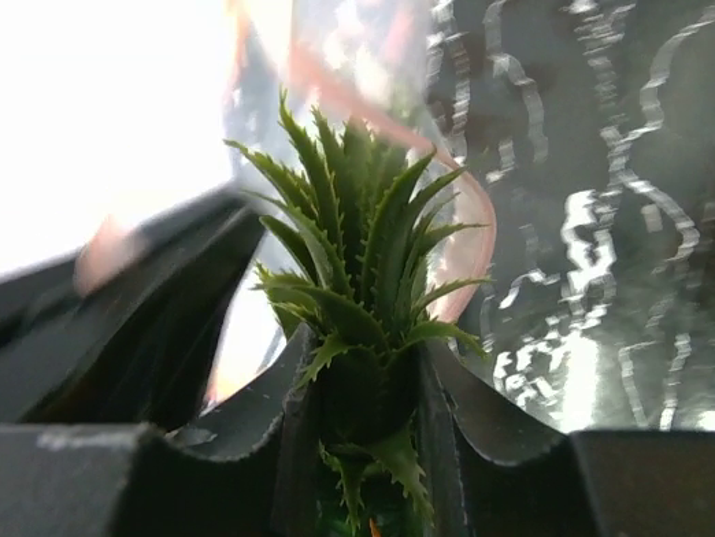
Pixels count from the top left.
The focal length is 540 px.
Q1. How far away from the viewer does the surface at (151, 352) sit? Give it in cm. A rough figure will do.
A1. 14 centimetres

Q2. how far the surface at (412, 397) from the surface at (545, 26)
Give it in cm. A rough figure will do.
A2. 18 centimetres

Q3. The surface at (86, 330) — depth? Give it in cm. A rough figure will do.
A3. 12 centimetres

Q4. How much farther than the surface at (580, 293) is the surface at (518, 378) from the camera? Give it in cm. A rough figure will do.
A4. 7 centimetres

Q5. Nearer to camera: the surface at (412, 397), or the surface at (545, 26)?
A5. The surface at (412, 397)

